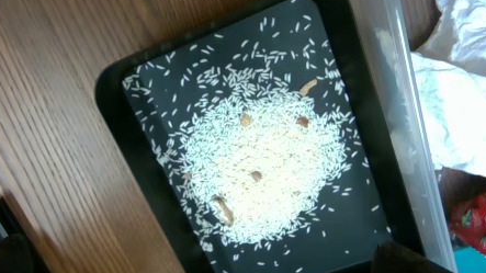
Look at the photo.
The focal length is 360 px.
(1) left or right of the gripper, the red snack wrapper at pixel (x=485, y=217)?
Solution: right
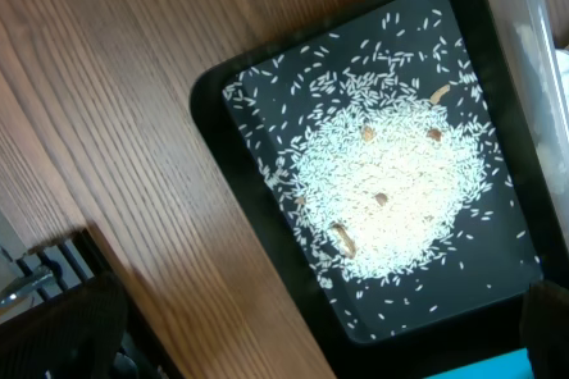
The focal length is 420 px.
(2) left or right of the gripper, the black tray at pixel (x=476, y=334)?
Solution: right
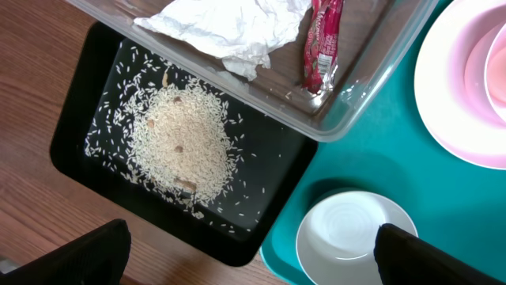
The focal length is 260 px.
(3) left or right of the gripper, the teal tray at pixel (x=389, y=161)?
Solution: right
